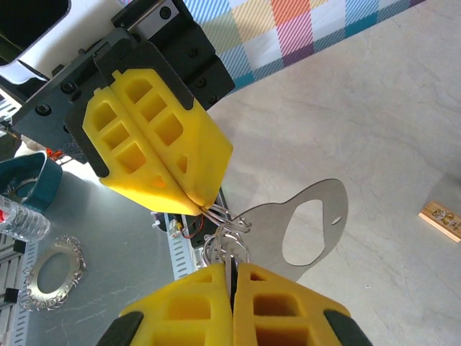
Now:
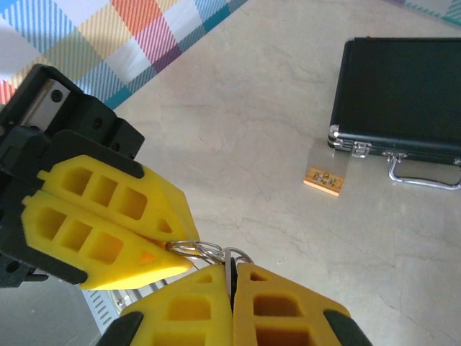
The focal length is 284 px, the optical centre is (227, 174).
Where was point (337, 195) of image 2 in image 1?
[457, 241]
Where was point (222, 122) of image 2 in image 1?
[341, 129]
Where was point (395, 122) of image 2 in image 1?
out of view
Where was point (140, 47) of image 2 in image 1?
[277, 38]
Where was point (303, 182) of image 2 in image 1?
[418, 214]
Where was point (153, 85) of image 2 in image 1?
[279, 76]
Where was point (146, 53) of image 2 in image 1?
[281, 45]
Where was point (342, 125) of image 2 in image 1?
out of view
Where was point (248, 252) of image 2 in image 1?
[336, 264]
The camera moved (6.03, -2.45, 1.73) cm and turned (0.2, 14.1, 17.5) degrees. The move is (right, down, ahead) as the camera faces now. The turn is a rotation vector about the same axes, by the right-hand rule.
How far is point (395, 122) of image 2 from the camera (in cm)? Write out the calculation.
Same point in image 1: out of view, so can't triangulate
Depth by eye ≈ 41.8 cm
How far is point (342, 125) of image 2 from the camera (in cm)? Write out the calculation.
Same point in image 1: out of view, so can't triangulate
Depth by eye ≈ 43.7 cm
